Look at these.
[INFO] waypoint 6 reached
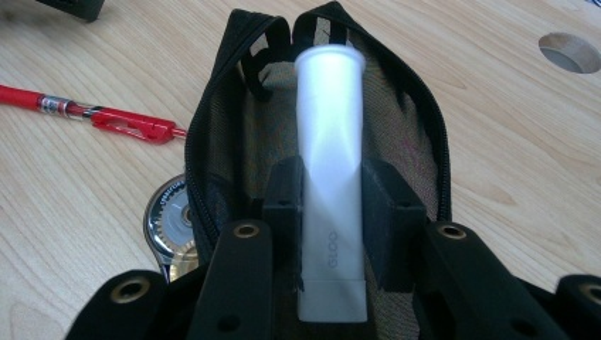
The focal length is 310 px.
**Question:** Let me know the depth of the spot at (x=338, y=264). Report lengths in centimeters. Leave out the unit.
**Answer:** 9

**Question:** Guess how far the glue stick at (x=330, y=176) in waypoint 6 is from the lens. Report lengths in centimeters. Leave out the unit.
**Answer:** 10

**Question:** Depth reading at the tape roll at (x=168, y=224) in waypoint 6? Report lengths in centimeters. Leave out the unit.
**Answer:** 15

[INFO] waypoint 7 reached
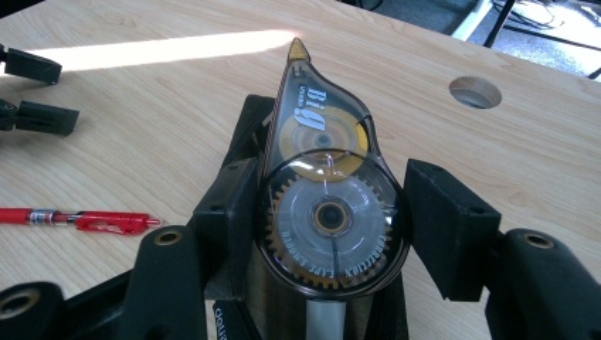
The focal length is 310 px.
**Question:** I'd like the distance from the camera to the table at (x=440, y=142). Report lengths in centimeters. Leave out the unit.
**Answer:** 27

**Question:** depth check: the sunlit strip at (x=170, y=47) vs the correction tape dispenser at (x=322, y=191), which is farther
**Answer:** sunlit strip

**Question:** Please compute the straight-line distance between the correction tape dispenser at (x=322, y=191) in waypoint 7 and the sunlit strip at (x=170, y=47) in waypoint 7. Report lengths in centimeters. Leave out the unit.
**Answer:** 35

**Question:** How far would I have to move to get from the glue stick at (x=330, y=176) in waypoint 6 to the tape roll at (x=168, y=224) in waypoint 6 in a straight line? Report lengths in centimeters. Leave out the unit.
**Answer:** 10

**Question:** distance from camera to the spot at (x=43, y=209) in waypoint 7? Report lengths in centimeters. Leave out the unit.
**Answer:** 22

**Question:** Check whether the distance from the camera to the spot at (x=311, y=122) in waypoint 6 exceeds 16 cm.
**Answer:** no

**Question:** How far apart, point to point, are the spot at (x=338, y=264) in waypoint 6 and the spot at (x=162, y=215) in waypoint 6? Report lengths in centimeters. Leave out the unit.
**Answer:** 10

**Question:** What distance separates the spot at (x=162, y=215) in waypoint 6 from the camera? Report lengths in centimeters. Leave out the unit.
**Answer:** 16

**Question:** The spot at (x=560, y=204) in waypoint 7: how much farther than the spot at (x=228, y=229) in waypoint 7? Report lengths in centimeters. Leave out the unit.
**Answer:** 16

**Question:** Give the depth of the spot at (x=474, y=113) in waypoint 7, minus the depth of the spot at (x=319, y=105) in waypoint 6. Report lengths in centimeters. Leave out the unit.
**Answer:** 18

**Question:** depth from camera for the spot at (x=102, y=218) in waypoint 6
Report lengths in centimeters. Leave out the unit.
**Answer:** 16

